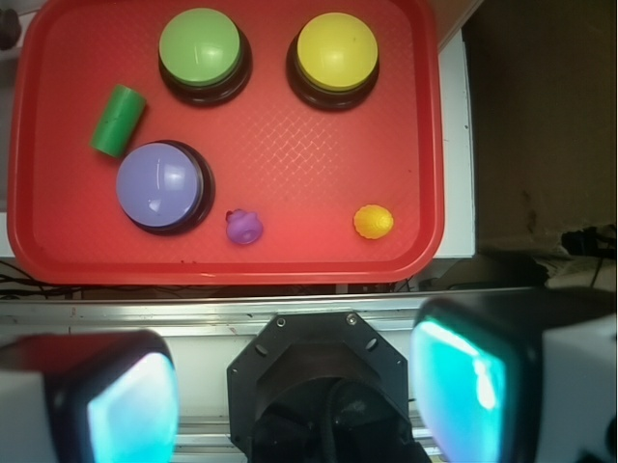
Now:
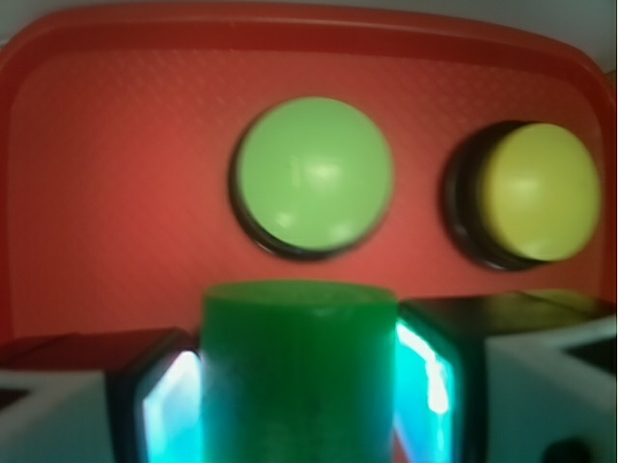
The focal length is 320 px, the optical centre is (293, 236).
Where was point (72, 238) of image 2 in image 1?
[92, 88]
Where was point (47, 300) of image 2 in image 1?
[73, 122]
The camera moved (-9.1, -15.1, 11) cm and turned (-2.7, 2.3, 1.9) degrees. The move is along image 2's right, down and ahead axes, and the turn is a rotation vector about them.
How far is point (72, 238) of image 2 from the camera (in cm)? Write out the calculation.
In image 1: (92, 88)
Lens distortion: too large to triangulate
Depth by eye ≈ 16.7 cm
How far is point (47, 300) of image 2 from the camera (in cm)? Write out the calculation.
In image 1: (73, 122)
Lens distortion: too large to triangulate
Depth by eye ≈ 16.7 cm
